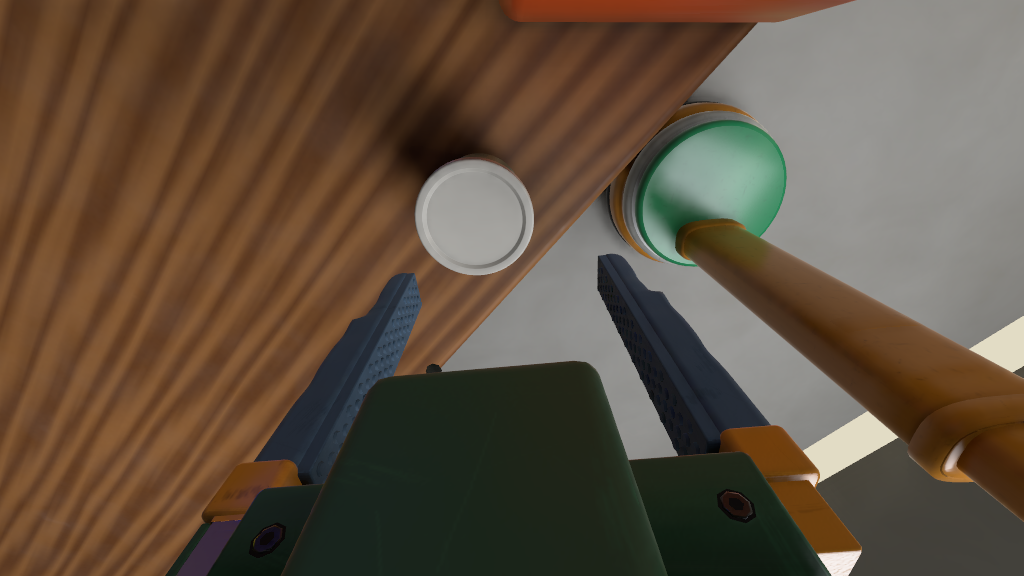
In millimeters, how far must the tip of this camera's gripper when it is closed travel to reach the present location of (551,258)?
1010

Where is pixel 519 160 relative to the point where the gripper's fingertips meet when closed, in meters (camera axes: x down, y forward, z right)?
(-0.092, 0.109, 0.008)

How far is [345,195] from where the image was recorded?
0.940ft

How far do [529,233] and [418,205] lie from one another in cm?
6.8

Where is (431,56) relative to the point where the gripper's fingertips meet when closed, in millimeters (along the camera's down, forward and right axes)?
(-150, 78, -51)

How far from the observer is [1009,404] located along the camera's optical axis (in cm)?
35.9

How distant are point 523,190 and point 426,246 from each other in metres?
0.069

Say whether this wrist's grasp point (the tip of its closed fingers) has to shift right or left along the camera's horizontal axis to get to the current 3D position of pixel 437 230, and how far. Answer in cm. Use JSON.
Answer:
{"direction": "left", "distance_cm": 4.4}

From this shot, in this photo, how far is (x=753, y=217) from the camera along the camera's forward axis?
0.913 metres

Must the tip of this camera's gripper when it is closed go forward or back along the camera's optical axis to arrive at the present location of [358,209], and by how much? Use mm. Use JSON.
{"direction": "forward", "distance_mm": 123}

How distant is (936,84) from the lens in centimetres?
97.0

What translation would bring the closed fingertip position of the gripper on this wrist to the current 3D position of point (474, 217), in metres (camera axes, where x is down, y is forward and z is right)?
(-0.039, 0.058, -0.021)

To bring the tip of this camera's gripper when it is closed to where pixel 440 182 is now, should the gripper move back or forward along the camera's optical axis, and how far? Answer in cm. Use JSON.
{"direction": "forward", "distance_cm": 4.7}

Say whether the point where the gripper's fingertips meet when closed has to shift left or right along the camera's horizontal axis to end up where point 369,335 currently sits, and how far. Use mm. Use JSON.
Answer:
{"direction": "left", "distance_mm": 44}

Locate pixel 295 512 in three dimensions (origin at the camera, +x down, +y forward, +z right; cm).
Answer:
(3.5, 5.8, -3.3)

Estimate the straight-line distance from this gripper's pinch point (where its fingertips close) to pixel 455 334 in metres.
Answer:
0.190

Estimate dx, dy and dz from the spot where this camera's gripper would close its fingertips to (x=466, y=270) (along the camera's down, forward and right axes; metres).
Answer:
(-0.008, 0.071, -0.027)

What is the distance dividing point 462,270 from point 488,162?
69 millimetres

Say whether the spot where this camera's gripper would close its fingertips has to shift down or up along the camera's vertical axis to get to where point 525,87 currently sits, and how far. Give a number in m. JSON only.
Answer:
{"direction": "up", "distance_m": 0.134}

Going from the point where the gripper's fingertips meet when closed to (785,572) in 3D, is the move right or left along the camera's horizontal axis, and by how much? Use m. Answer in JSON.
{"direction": "right", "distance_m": 0.035}
